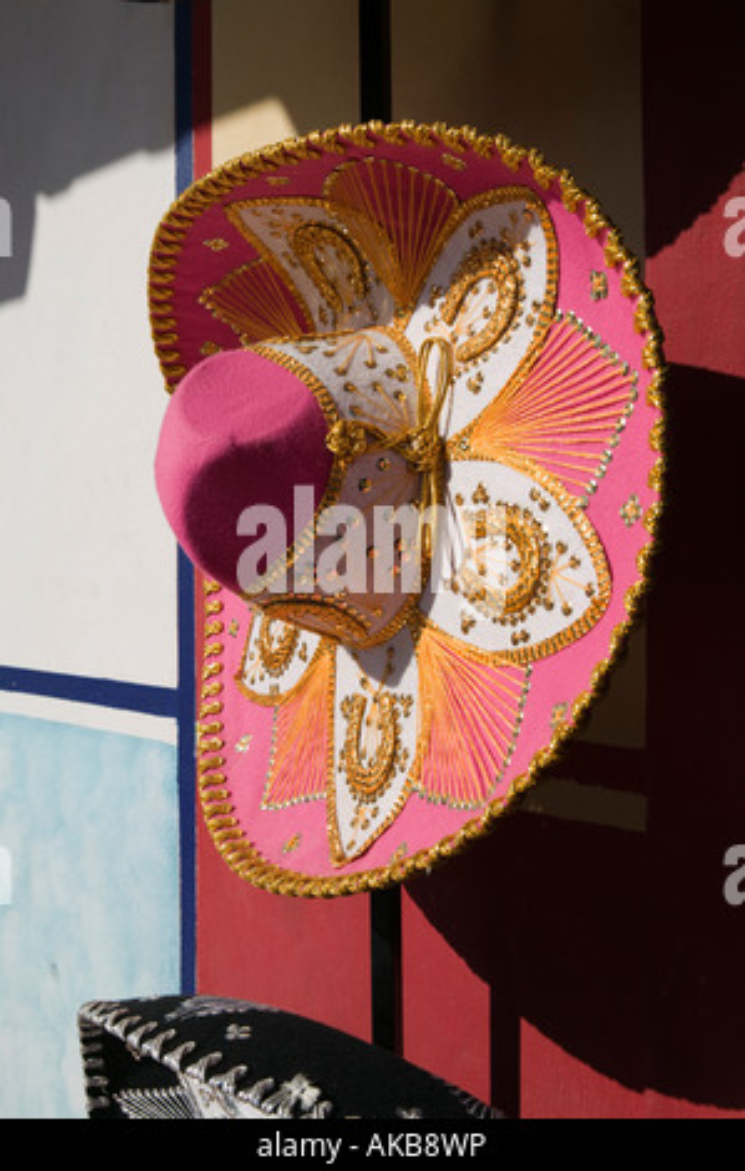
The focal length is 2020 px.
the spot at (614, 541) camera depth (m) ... 1.3
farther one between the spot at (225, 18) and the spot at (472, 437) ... spot at (225, 18)
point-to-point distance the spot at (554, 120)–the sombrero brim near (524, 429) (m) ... 0.3
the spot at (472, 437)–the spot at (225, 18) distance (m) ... 0.7
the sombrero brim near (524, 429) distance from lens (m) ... 1.4
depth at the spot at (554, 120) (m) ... 1.6
